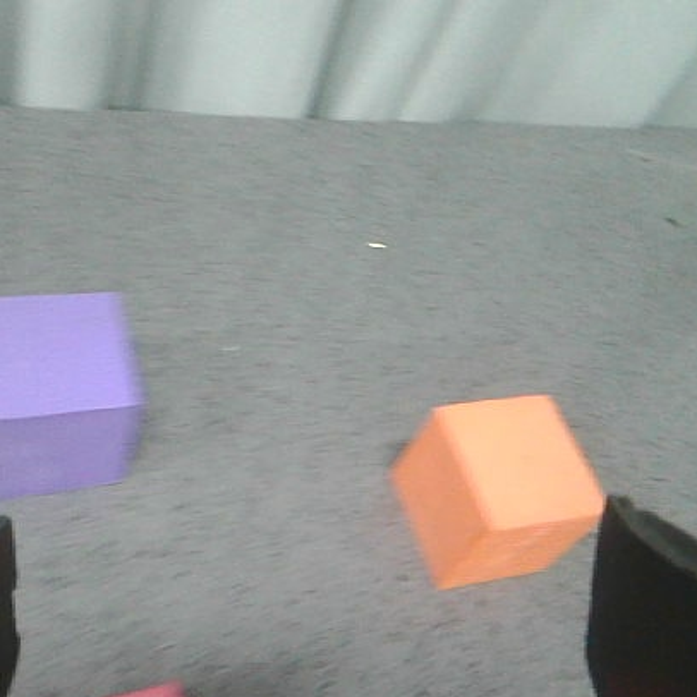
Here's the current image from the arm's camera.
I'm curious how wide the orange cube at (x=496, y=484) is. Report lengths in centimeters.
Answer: Around 8.3 centimeters, I'd say.
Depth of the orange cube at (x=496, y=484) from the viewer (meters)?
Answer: Estimated at 0.352 meters.
